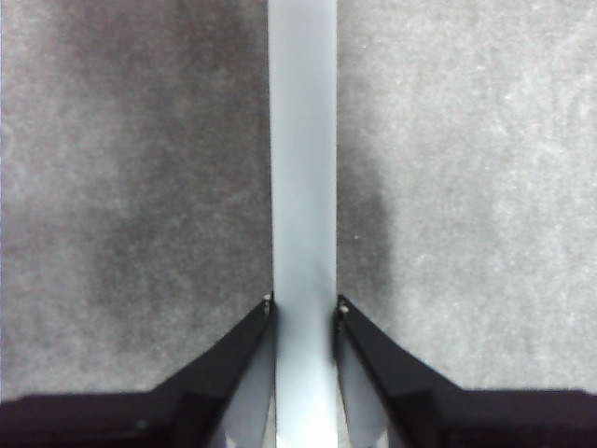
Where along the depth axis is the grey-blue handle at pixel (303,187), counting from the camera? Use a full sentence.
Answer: The distance from the camera to the grey-blue handle at pixel (303,187) is 115 mm.
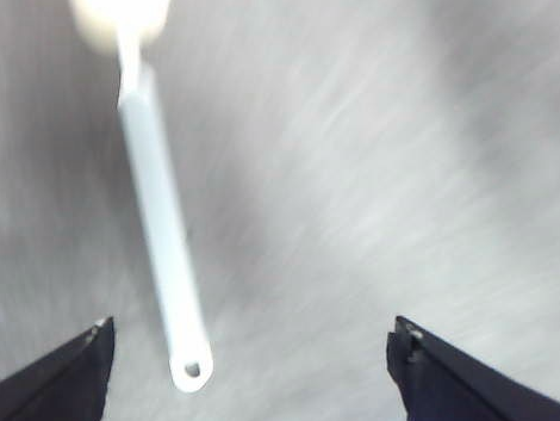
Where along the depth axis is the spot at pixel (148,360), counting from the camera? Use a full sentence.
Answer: The distance from the camera to the spot at pixel (148,360) is 282 mm.
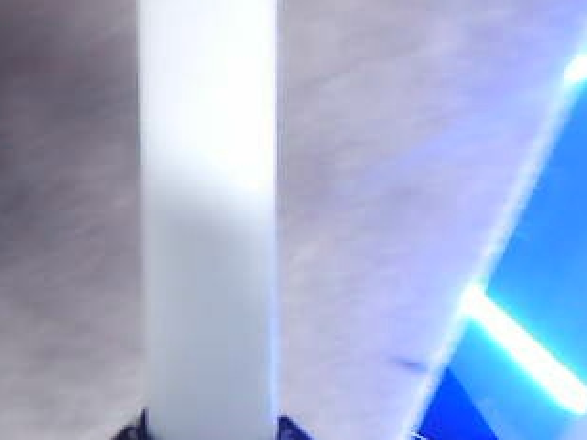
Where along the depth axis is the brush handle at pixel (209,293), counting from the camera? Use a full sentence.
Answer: The distance from the camera to the brush handle at pixel (209,293) is 113 mm.
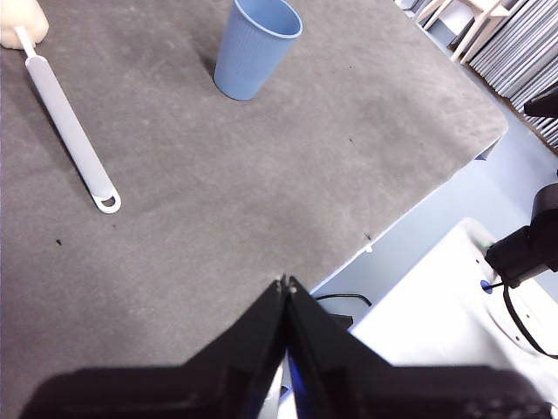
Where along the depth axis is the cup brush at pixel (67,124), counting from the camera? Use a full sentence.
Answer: The distance from the camera to the cup brush at pixel (67,124) is 346 mm.
